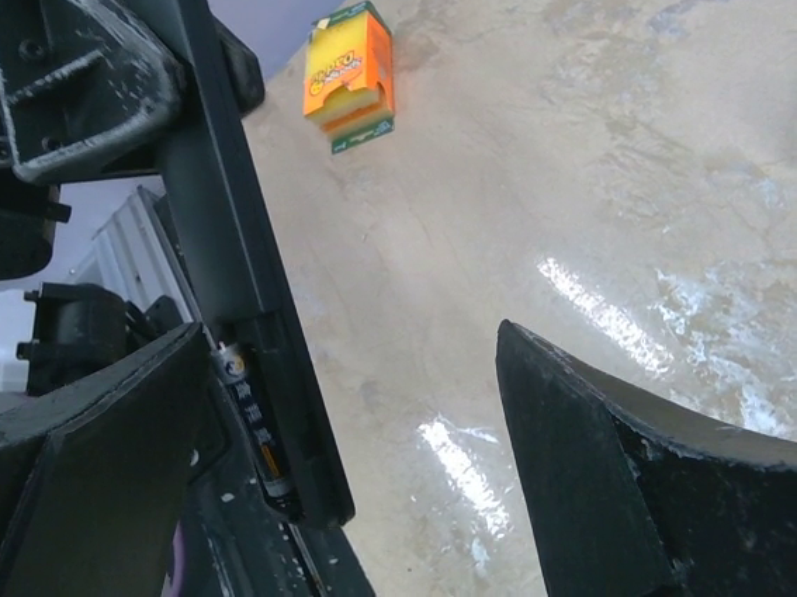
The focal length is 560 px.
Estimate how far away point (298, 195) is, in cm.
54.3
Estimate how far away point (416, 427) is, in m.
0.381
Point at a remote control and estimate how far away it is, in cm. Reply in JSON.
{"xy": [215, 190], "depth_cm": 13.2}
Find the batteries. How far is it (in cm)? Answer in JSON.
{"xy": [248, 419], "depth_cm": 14.4}
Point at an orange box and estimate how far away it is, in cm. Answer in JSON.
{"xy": [350, 55], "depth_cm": 51.0}
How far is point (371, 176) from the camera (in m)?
0.501
